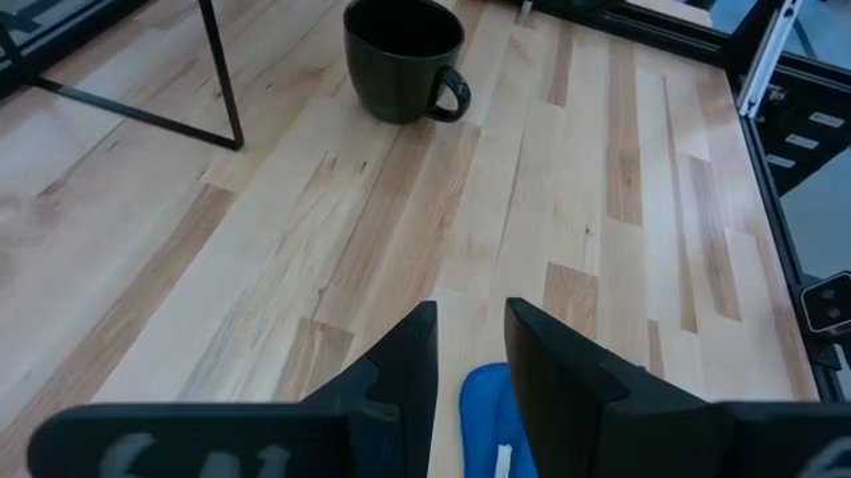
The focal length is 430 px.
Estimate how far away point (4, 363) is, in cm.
25.7
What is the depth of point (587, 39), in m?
0.61
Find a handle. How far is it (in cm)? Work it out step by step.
Position in the image: (450, 79)
Edge pixels: (445, 121), (457, 72)
Apparent span = sqrt((457 - 445)^2 + (121 - 72)^2) = 50 px
True span ≈ 5.0 cm
Depth = focal length * true span / apparent span = 430 * 5.0 / 50 = 43.0 cm
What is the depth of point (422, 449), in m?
0.08
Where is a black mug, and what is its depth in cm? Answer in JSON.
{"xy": [403, 32], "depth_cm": 43.8}
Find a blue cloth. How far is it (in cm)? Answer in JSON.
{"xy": [492, 425], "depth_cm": 28.0}
